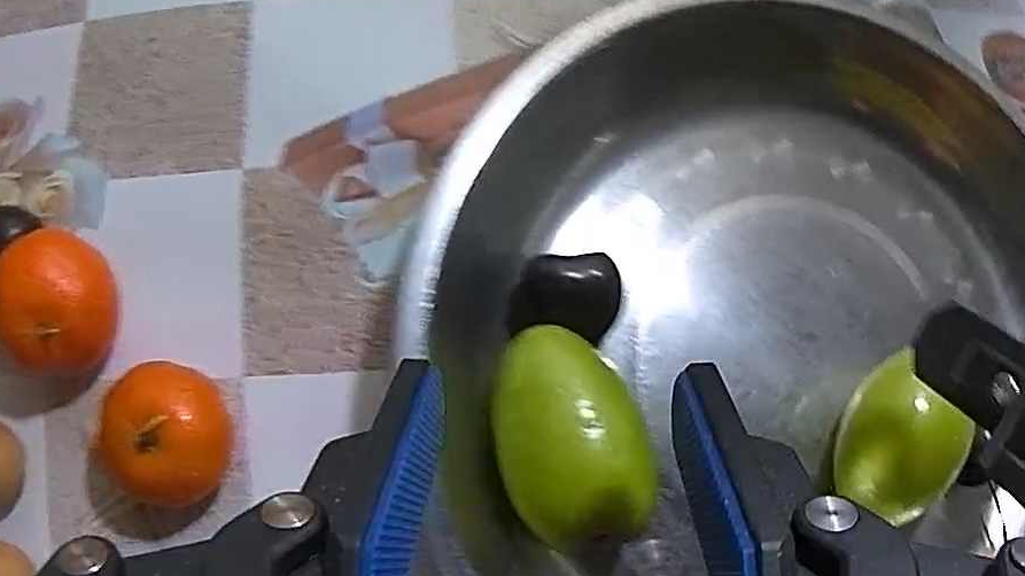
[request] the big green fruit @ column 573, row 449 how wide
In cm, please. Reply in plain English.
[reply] roughly 3.5 cm
